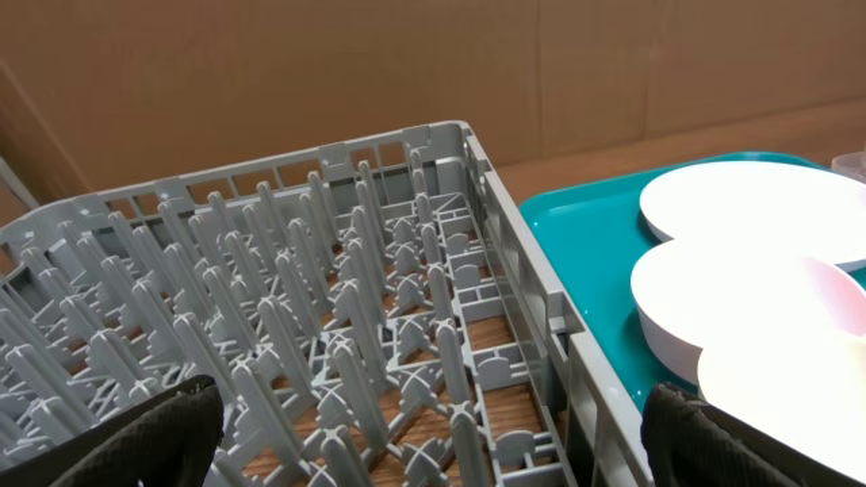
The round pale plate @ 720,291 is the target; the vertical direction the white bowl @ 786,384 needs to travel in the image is up.
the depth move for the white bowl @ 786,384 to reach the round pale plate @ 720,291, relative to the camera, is farther
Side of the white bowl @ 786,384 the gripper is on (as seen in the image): left
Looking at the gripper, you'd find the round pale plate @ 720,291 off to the right in this shot.
